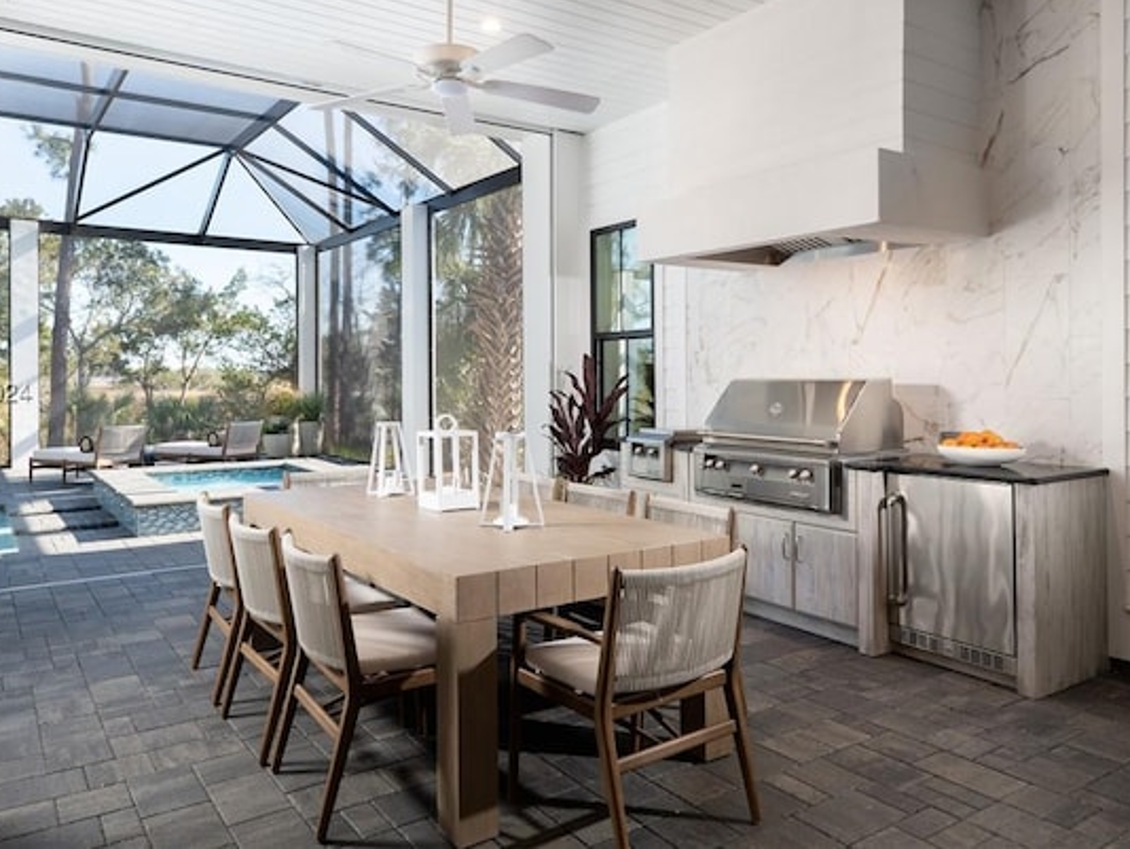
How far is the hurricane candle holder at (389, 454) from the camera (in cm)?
383.6
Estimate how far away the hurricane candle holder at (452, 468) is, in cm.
338.1
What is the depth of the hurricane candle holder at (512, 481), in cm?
298.8
